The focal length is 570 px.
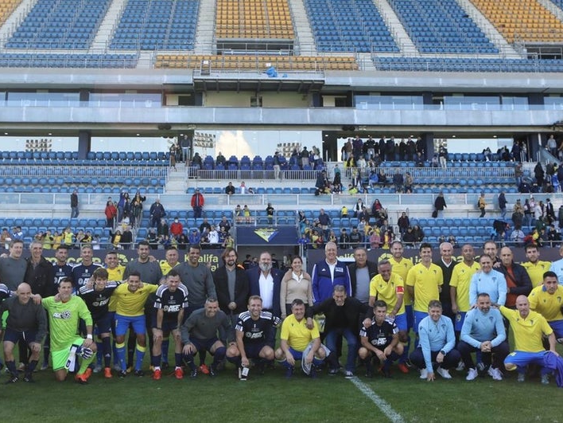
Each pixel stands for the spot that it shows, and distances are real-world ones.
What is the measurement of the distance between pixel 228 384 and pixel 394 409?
2.51 meters

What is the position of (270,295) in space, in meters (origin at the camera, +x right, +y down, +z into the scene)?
(-0.18, 1.41, 9.58)

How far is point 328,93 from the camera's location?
32951 mm

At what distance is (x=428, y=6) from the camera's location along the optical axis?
42738 mm

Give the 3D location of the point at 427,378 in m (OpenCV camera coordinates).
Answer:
(2.07, 2.37, 8.13)

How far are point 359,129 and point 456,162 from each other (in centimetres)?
554

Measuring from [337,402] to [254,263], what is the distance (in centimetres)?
1112

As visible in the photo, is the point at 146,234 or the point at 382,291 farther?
the point at 146,234

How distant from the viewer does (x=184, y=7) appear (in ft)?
138

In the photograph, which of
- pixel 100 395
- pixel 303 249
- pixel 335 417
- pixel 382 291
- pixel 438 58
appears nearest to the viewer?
pixel 335 417

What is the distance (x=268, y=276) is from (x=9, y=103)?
2638 cm

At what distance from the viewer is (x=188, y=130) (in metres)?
31.1

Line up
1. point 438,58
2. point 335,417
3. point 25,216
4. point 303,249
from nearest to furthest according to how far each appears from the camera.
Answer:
1. point 335,417
2. point 303,249
3. point 25,216
4. point 438,58

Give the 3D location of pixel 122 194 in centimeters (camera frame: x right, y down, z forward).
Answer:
(-641, -67, 2312)

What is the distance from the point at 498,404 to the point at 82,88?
29.9 m

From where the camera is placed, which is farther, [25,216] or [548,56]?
[548,56]

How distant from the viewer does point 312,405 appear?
6705mm

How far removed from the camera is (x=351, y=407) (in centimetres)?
658

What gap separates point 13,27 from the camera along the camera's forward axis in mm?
37780

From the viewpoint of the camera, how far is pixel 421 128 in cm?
3193

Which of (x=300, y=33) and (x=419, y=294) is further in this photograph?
(x=300, y=33)

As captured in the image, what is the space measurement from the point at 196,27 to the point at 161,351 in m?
33.8

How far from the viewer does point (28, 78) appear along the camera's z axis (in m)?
31.2
